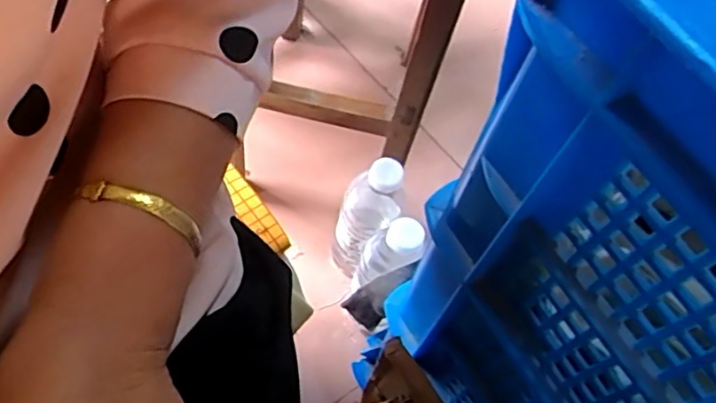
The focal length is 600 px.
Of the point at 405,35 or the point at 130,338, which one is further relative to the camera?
the point at 405,35

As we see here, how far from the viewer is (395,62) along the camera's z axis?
88.5cm

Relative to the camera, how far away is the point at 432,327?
46.0 centimetres

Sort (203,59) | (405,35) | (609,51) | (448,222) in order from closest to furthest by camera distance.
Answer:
(609,51) → (203,59) → (448,222) → (405,35)

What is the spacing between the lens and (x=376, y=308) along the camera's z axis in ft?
1.86

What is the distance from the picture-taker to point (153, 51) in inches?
9.10

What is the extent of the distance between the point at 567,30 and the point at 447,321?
0.25 metres

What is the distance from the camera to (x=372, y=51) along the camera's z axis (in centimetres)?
87.9

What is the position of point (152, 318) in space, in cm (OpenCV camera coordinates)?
(-7.4, 4.2, 20.9)

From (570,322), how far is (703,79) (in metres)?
0.16

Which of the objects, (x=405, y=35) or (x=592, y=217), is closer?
(x=592, y=217)

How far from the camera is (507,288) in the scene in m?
0.34

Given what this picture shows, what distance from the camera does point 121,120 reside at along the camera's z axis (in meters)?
0.23

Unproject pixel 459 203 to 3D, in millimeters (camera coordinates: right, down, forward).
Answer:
(60, 1, 367)

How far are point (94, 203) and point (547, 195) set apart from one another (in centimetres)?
19.1

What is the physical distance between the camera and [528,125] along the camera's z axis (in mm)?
278

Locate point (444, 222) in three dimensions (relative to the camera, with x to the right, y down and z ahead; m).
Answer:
(0.052, 0.013, 0.375)

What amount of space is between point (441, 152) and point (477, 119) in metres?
0.08

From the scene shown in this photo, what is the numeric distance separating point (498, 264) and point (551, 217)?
0.208 feet

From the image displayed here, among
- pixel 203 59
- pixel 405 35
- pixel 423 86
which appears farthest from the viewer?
pixel 405 35

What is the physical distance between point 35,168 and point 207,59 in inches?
3.06

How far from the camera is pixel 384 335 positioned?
64.8 cm
